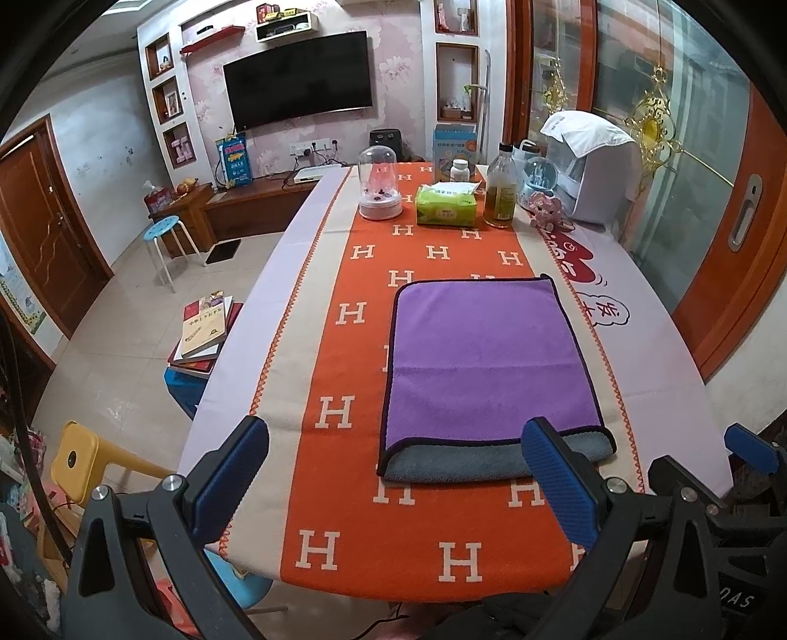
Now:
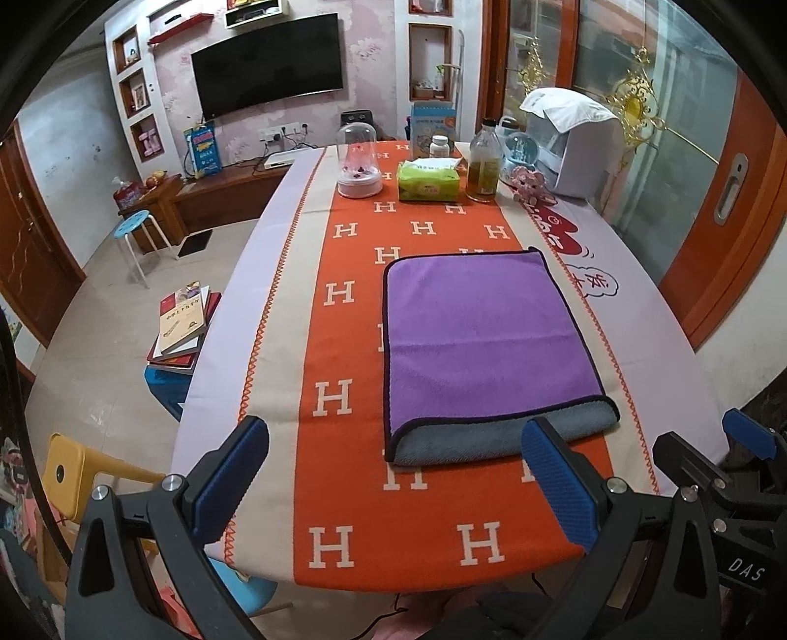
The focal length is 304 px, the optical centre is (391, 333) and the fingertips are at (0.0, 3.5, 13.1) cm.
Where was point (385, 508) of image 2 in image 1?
[372, 519]
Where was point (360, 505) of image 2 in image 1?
[350, 514]
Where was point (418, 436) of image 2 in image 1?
[410, 454]
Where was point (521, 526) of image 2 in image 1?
[503, 549]
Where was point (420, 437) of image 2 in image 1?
[412, 456]
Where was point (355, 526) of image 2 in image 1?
[342, 533]
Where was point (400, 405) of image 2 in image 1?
[396, 424]
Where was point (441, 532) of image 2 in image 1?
[424, 547]
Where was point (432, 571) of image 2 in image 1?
[411, 583]
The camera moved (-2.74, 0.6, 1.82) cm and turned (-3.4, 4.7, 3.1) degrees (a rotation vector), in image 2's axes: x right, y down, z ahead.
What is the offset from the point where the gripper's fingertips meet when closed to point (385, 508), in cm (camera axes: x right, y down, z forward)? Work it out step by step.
Same point in image 1: (372, 519)
Lens distortion: large, but it mostly cancels out here
Corrected for the turn = (372, 519) rotated by (3.4, -4.7, -3.1) degrees = (357, 498)
Parallax in x = 357 - 385 = -28 px
Pixels from centre = 357 - 391 = -34 px
Depth = (focal length · move right - pixels from centre · move ahead) / parallax = (304 · (-2.74) - (-34) · 1.82) / (-28) = (-832.96 - (-61.88)) / (-28) = -771.08 / (-28) = 27.5 cm
Right of the camera ≈ -0.7 cm
Down from the camera ≈ 18.0 cm
Offset = (right, down, depth) - fingertips = (-0.7, 18.0, 27.5) - (0.0, 3.5, 13.1) = (-0.7, 14.5, 14.4) cm
Would the fingertips close on that exact spot? no
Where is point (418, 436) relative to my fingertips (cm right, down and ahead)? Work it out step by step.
Same point in image 1: (410, 454)
Lens distortion: small
Corrected for the turn = (410, 454) rotated by (3.4, -4.7, -3.1) degrees = (391, 433)
Parallax in x = 391 - 418 = -27 px
Pixels from centre = 391 - 391 = 0 px
Depth = (focal length · move right - pixels from centre · move ahead) / parallax = (304 · (-2.74) - 0 · 1.82) / (-27) = (-832.96 - 0) / (-27) = -832.96 / (-27) = 30.9 cm
Right of the camera ≈ 2.9 cm
Down from the camera ≈ 11.0 cm
Offset = (right, down, depth) - fingertips = (2.9, 11.0, 30.9) - (0.0, 3.5, 13.1) = (2.9, 7.5, 17.8) cm
Would the fingertips close on that exact spot? no
